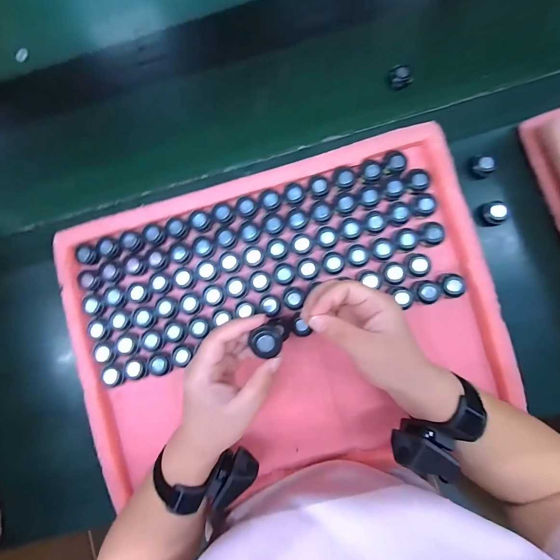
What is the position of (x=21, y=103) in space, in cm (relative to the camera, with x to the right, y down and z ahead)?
(-41.3, -28.1, 41.9)

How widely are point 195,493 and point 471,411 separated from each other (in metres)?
0.265

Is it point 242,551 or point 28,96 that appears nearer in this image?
point 242,551

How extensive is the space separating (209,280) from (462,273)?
0.304 metres

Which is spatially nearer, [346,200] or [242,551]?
[242,551]

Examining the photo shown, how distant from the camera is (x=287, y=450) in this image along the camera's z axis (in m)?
0.338

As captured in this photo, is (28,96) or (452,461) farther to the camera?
(28,96)

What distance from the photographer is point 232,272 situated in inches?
13.37

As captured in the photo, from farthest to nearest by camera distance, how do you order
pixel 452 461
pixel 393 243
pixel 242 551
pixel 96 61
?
pixel 96 61
pixel 393 243
pixel 452 461
pixel 242 551

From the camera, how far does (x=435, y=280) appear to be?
1.095 ft

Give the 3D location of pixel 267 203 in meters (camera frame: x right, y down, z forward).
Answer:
(-0.016, -0.093, 0.333)

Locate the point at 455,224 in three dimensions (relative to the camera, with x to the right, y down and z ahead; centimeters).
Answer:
(20.9, -6.7, 33.4)

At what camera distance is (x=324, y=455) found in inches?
13.19

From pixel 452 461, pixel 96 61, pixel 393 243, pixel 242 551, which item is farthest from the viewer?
pixel 96 61

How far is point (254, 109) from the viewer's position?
17.81 inches

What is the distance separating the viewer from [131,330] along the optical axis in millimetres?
339

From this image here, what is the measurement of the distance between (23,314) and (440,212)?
66.0 cm

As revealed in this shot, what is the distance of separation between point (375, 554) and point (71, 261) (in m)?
0.430

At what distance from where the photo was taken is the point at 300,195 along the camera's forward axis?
0.334 metres

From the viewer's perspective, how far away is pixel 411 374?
0.752 ft

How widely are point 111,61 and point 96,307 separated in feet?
1.267

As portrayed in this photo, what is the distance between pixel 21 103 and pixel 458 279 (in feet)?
2.252

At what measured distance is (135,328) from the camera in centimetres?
34.2
